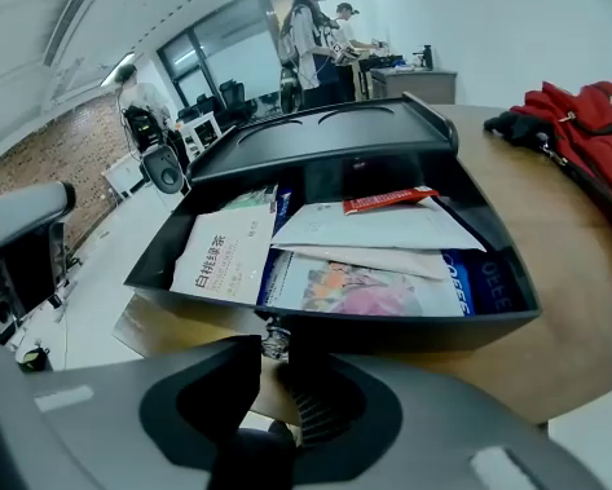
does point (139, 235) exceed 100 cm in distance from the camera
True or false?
True.
